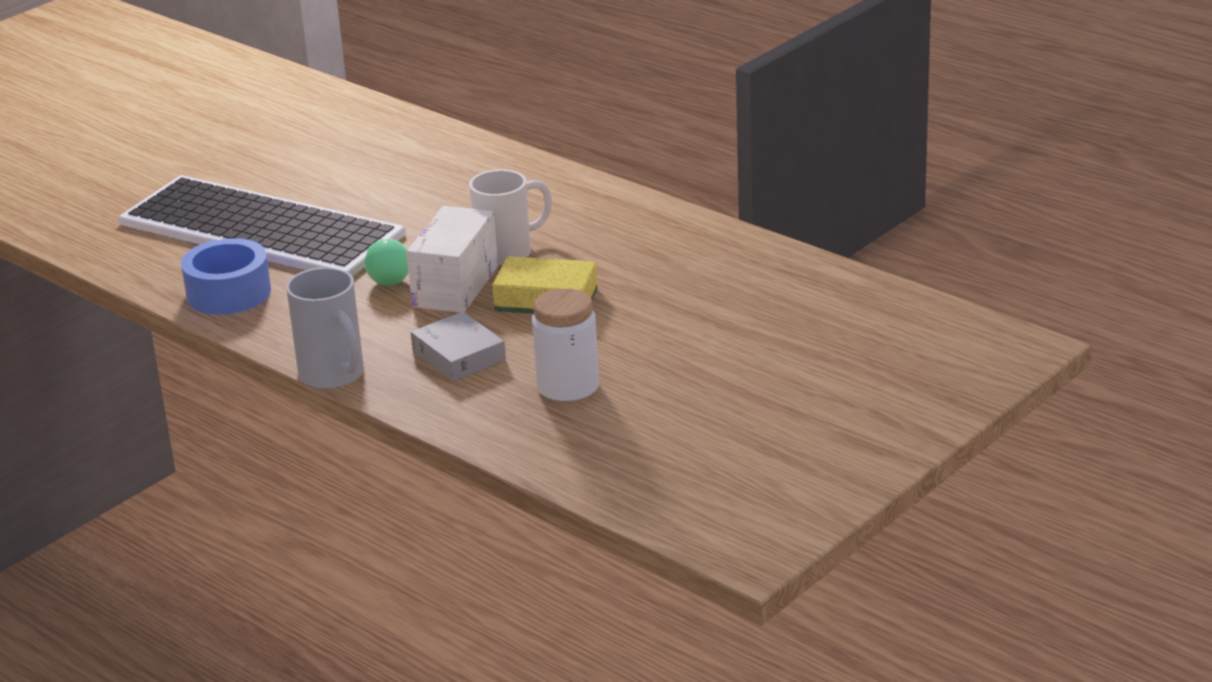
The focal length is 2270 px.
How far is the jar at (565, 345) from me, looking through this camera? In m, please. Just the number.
2.46

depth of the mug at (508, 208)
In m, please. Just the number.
2.75

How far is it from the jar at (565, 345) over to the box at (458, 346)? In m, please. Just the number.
0.16

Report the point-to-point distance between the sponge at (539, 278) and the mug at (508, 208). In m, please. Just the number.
0.12

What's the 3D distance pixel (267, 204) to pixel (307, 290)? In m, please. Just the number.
0.39

